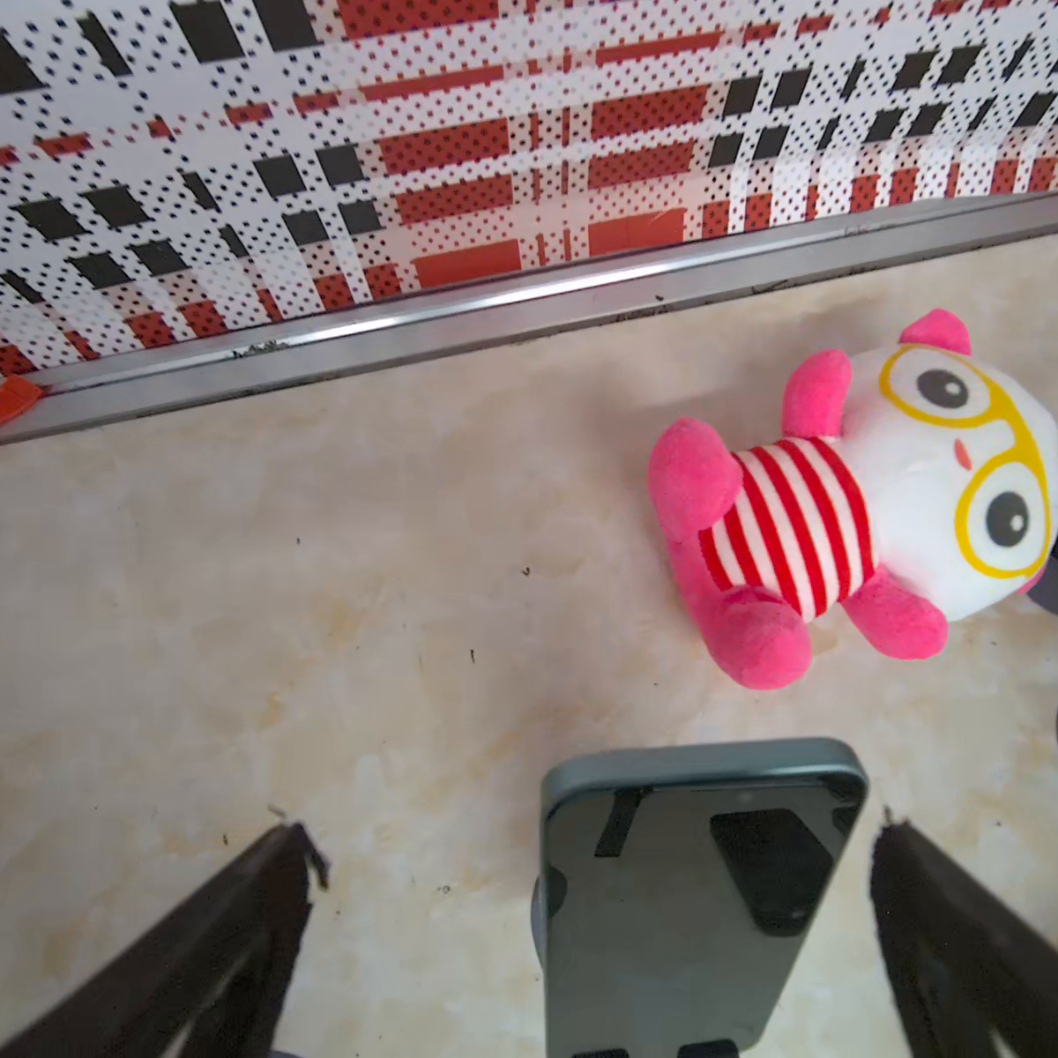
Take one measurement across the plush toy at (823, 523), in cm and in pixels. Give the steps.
True size ≈ 17.5 cm
Edges: (676, 578), (1057, 438)
Apparent size = √((1057 - 676)² + (578 - 438)²) = 406 px
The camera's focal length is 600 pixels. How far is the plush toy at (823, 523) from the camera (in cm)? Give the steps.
Depth = focal length · true size / apparent size = 600 · 17.5 / 406 = 25.9 cm
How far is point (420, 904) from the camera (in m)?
0.261
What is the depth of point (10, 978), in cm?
24.6
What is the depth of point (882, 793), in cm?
28.4
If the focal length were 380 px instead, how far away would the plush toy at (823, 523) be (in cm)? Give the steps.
Depth = focal length · true size / apparent size = 380 · 17.5 / 406 = 16.4 cm
